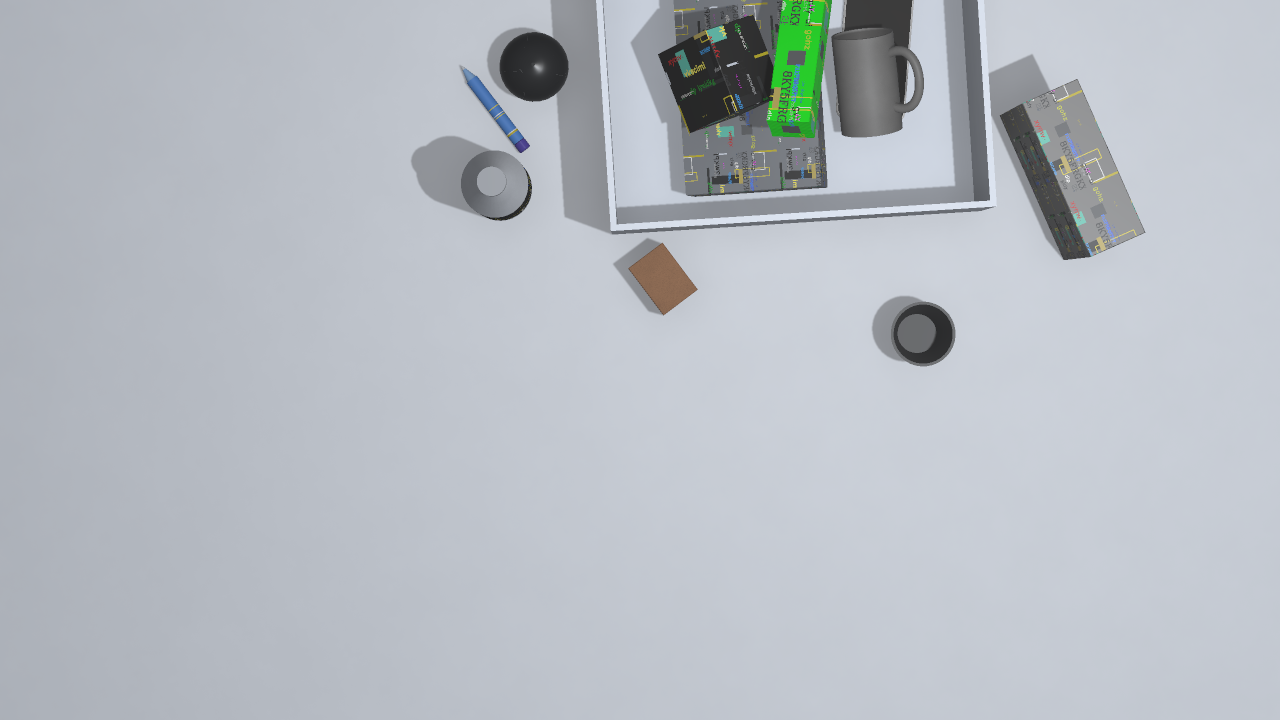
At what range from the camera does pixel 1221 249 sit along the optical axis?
3.738m

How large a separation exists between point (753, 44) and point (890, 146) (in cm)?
23.9

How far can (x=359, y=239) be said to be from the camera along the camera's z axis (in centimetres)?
373.8

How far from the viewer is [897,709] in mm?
3745

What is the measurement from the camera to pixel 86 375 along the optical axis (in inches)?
147.25

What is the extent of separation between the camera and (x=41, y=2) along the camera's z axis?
12.251ft

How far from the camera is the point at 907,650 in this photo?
374.4 centimetres

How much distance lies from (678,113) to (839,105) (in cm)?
17.8

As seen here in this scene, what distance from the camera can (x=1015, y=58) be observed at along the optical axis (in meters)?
3.735

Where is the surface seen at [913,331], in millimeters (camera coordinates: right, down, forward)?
(296, -31, 3735)

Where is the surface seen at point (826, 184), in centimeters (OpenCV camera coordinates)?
(20.0, -18.8, 369.9)

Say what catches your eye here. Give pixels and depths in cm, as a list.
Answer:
- mug (871,81): 365.1 cm

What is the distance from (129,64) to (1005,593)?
3.639 feet

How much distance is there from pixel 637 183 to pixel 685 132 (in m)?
0.095

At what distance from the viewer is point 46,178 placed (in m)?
3.737
